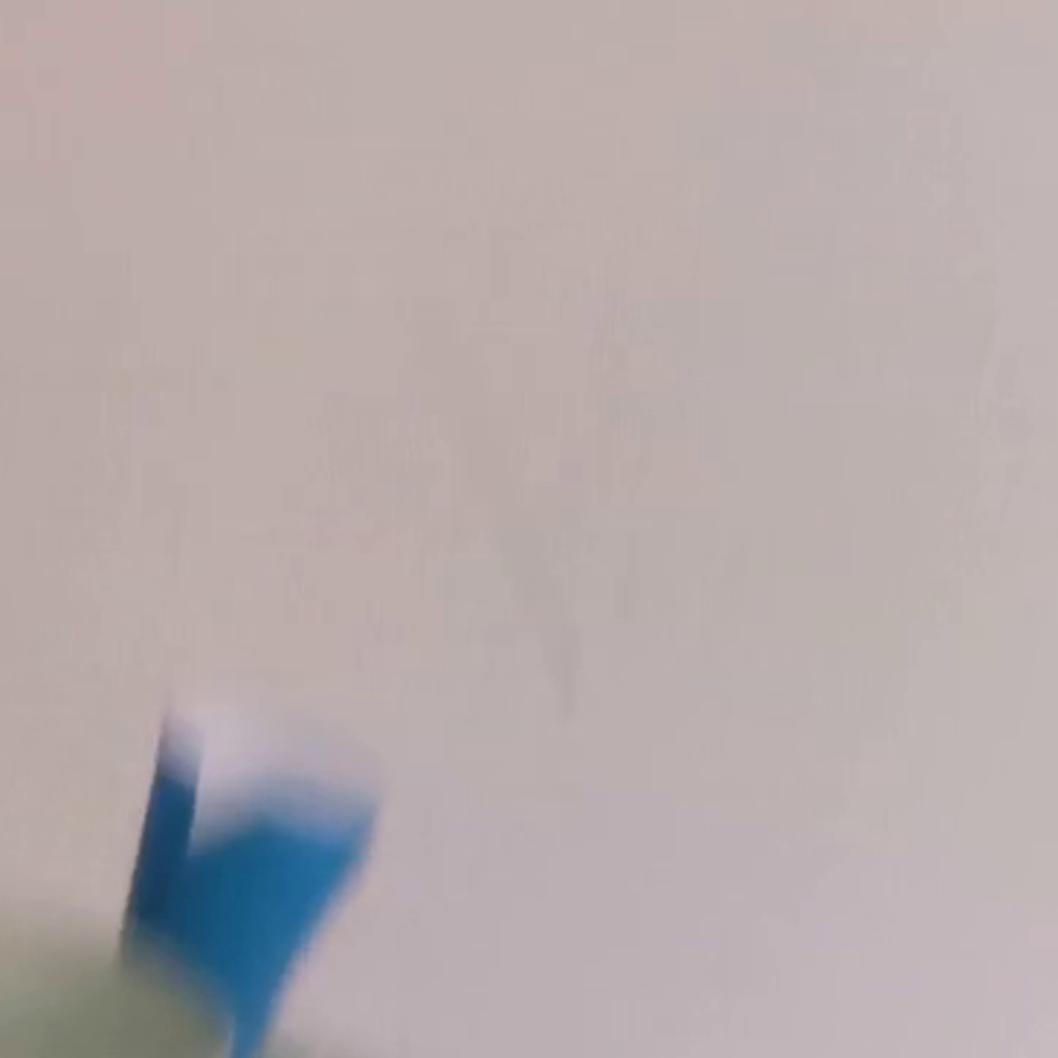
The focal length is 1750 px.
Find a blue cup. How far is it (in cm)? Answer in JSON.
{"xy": [262, 818], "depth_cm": 43.5}
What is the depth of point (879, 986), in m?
0.588
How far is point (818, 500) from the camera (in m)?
0.551
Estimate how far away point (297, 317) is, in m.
0.543
